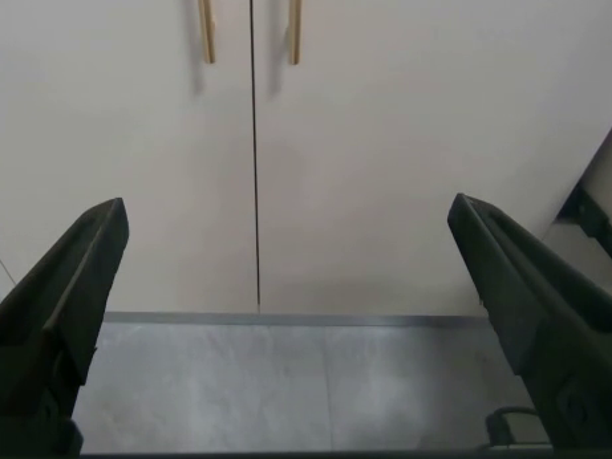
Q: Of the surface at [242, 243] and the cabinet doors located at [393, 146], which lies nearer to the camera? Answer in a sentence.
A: Looking at the surface at [242, 243] and the cabinet doors located at [393, 146], the camera sits closer to the cabinet doors located at [393, 146].
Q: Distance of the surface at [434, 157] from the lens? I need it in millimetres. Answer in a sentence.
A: Relative to the camera, the surface at [434, 157] sits at a depth of 539 mm.
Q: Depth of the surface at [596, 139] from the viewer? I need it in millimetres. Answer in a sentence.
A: From the viewpoint of this photo, the surface at [596, 139] is 540 mm away.
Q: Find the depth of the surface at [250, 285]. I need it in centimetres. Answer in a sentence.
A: The estimated depth of the surface at [250, 285] from the camera is 68.6 cm.
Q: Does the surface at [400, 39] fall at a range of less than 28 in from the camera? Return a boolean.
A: True
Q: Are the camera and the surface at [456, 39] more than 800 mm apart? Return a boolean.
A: False
